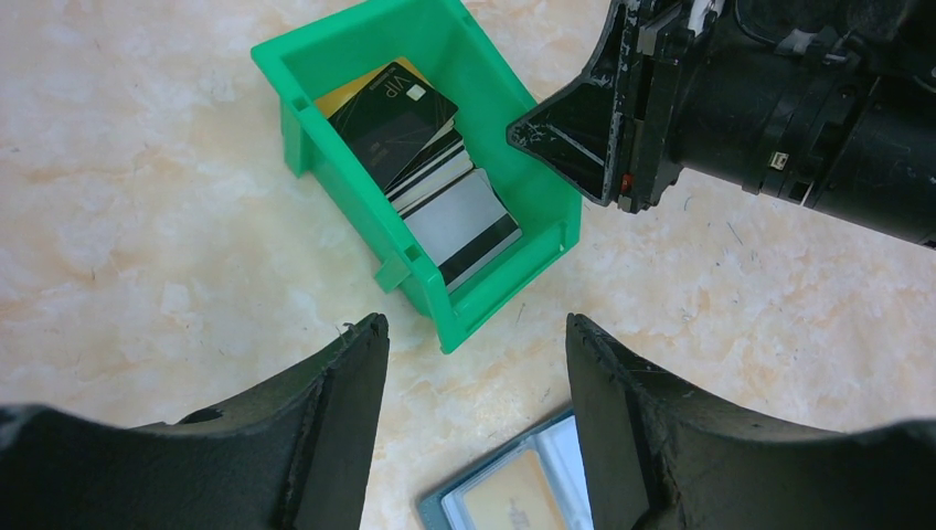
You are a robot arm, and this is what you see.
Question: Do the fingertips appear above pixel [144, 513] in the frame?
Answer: Yes.

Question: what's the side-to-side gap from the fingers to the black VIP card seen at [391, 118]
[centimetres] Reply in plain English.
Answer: The left/right displacement of the black VIP card seen at [391, 118] relative to the tool tip is 5.2 cm left.

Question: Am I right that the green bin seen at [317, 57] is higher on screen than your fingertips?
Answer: Yes.

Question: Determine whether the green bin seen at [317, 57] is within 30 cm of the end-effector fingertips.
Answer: Yes.

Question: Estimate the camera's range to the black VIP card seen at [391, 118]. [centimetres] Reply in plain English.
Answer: The distance between the lens and the black VIP card seen at [391, 118] is 29.3 cm.

